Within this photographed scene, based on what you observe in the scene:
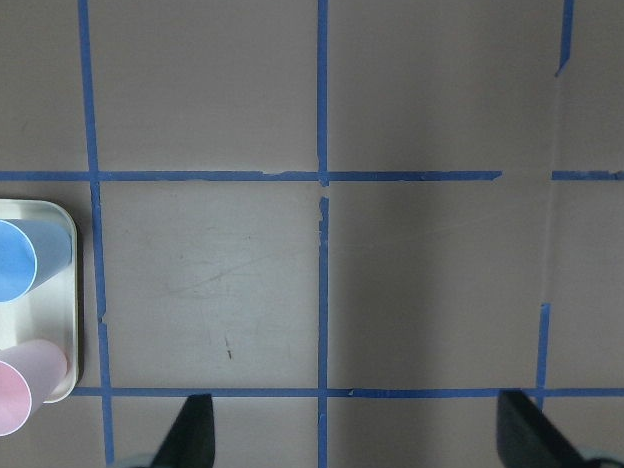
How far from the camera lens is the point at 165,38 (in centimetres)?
46.7

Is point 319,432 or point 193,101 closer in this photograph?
point 193,101

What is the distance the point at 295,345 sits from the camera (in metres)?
0.507

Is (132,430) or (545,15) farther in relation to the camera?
(132,430)

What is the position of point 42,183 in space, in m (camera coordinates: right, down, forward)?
(-0.283, -0.053, 0.489)

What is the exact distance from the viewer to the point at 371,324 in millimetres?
502

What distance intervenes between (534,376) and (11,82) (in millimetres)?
635

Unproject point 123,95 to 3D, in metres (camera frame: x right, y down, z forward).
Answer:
(-0.192, -0.141, 0.476)

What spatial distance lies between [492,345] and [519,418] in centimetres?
40.6

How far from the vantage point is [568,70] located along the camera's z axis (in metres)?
0.464

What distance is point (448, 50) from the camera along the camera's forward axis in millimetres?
464

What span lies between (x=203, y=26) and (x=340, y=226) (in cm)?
24.4

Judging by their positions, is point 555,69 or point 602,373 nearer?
point 555,69

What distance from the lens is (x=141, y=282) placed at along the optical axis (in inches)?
19.73

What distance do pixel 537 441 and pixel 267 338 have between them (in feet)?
1.339

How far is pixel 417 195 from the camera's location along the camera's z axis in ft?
1.587

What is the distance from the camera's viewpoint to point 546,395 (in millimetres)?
510

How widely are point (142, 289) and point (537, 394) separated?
0.448 m

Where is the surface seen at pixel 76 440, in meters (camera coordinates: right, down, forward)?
(-0.267, 0.234, 0.525)

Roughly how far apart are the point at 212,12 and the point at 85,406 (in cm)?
44.5

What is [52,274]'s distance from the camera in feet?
1.483
